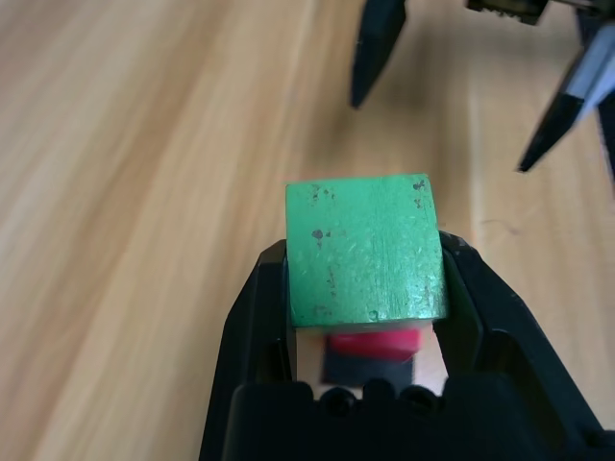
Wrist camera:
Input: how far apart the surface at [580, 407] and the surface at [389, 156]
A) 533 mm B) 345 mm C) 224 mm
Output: C
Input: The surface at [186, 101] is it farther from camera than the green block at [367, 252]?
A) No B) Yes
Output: B
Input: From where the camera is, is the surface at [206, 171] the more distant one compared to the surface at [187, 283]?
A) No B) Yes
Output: B
